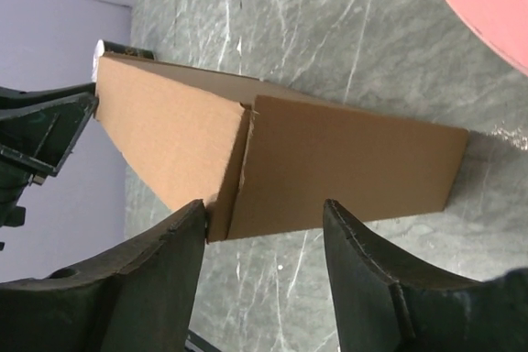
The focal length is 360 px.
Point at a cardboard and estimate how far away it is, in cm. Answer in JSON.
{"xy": [258, 148], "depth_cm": 14.7}
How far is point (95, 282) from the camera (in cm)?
6.3
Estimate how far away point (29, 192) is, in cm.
77.6
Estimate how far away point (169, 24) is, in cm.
70.1
